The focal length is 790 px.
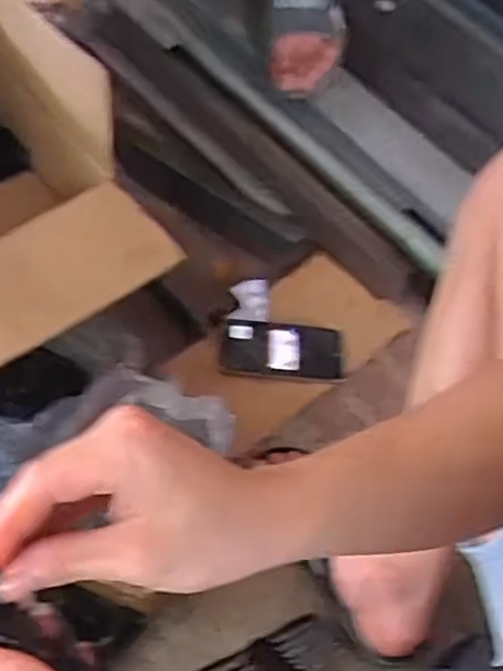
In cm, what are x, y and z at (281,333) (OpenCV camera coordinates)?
(3.2, 0.3, 94.5)

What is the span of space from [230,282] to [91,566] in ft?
2.385

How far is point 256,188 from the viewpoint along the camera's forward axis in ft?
3.462

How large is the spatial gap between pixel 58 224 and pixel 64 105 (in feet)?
0.433

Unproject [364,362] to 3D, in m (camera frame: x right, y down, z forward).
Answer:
(0.129, 0.036, 0.953)

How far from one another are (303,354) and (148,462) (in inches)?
24.54

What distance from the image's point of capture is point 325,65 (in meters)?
1.042

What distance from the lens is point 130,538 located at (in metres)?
0.323

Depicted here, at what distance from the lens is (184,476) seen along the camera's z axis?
0.329m

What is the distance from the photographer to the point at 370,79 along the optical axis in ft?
3.743

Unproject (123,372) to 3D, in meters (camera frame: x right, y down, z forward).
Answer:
(-0.129, 0.039, 0.787)

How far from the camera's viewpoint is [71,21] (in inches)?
42.34

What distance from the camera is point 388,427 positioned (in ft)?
1.406

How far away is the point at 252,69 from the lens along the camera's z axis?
3.552 ft

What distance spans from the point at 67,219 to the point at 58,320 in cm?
13.0

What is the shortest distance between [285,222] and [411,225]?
0.152 meters

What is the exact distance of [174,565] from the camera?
327 millimetres
